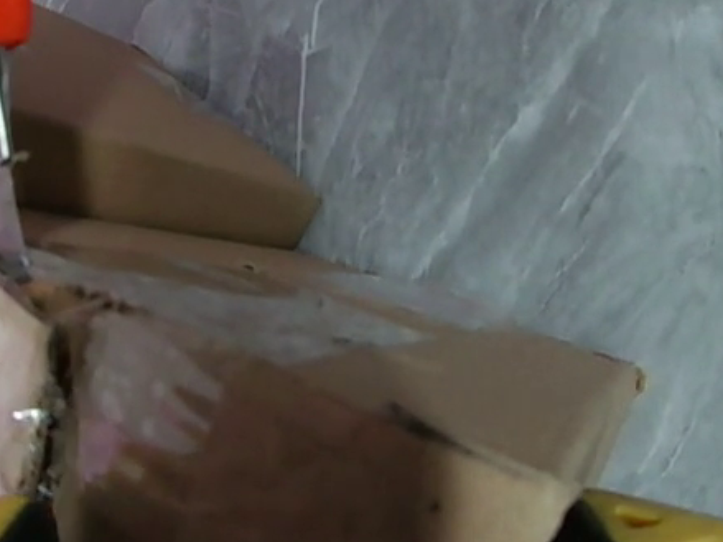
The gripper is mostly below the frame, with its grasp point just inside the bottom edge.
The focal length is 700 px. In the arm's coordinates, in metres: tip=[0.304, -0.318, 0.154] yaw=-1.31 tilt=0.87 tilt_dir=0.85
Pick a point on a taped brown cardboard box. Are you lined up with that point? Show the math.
Taped brown cardboard box: at (116, 144)
Spot straight below the gripper: (550, 415)
Offset right in the image ~ -0.088 m
Offset up in the image ~ 0.079 m
Image right, in the arm's axes = (cos(yaw), sin(yaw)) = (cos(-1.31), sin(-1.31)) = (0.258, -0.966)
Image up, in the arm's axes = (-sin(yaw), cos(yaw)) = (0.966, 0.258)
Move = offset right * image right + offset up * image up = -0.088 * (0.258, -0.966) + 0.079 * (0.966, 0.258) = (0.054, 0.105) m
Target = tip + move = (0.304, -0.318) + (0.054, 0.105) = (0.358, -0.213) m
Length of the move = sqrt(0.054**2 + 0.105**2) = 0.118 m
Lined up (within 0.02 m)? 0.118 >= 0.02, so no
